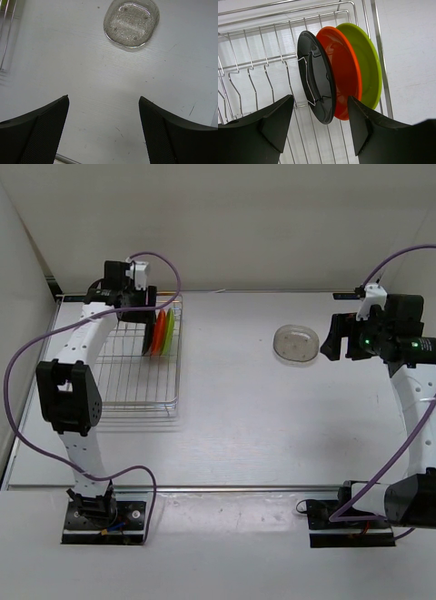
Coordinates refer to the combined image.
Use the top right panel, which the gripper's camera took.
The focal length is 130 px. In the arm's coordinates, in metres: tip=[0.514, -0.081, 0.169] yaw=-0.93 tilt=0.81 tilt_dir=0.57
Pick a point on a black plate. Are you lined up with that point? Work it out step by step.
Black plate: pixel (316, 85)
Spot straight below the gripper: (318, 91)
Error right in the picture ≈ -0.002 m
Error up in the picture ≈ 0.009 m
Picture right, in the arm's axes = (cos(yaw), sin(yaw)) = (cos(-0.93), sin(-0.93)) = (0.598, -0.802)
Picture up, in the arm's axes = (-sin(yaw), cos(yaw)) = (0.802, 0.598)
Move = error right × picture right + error up × picture up = -0.002 × (0.598, -0.802) + 0.009 × (0.802, 0.598) = (0.006, 0.007) m
Goal = tip + move = (0.514, -0.081) + (0.006, 0.007) = (0.520, -0.074) m
Length of the move = √(0.006² + 0.007²) = 0.009 m
Lined up (within 0.02 m)? 0.009 < 0.02, so yes
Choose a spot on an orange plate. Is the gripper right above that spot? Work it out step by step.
Orange plate: pixel (344, 72)
Spot straight below the gripper: (318, 91)
Error right in the picture ≈ 0.036 m
Error up in the picture ≈ 0.029 m
Picture right, in the arm's axes = (cos(yaw), sin(yaw)) = (cos(-0.93), sin(-0.93)) = (0.598, -0.802)
Picture up, in the arm's axes = (-sin(yaw), cos(yaw)) = (0.802, 0.598)
Move = error right × picture right + error up × picture up = 0.036 × (0.598, -0.802) + 0.029 × (0.802, 0.598) = (0.045, -0.012) m
Goal = tip + move = (0.514, -0.081) + (0.045, -0.012) = (0.559, -0.093) m
Length of the move = √(0.045² + (-0.012)²) = 0.047 m
Lined up (within 0.02 m)? 0.047 ≥ 0.02, so no
